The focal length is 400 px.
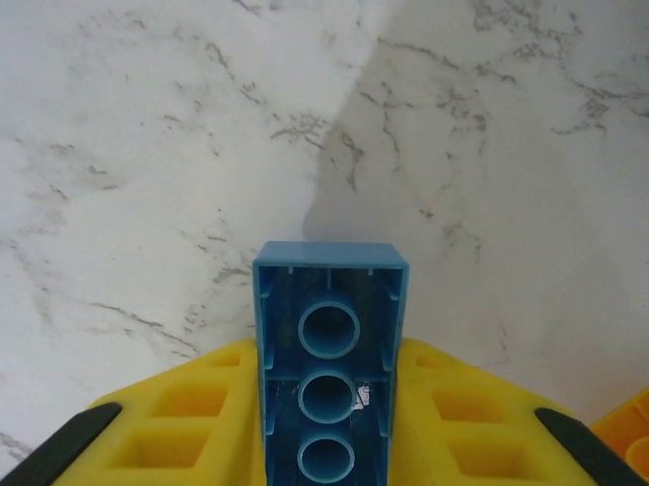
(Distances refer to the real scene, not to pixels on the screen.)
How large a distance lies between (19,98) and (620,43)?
0.500ft

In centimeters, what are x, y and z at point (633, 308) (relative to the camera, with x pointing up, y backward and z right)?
(-1.9, -11.0, 8.7)

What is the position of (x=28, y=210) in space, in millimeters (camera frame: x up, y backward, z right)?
(8, -106, -80)

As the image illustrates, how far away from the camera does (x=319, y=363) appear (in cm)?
8.9

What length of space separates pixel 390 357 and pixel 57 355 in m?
0.097

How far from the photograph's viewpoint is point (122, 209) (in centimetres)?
10.6

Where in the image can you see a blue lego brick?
(330,335)

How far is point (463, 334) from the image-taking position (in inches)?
4.40

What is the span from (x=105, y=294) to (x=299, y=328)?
6.2cm

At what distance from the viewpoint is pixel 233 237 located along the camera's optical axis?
0.107 m

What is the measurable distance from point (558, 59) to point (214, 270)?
0.343 ft

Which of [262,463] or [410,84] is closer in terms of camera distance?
[262,463]

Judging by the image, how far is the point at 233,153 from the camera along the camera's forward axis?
10.3 cm

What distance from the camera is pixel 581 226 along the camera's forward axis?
10.6 cm

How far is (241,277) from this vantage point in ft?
0.359

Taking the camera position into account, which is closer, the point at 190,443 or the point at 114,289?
the point at 190,443

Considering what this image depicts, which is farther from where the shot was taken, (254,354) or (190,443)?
(254,354)

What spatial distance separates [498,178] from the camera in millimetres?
104
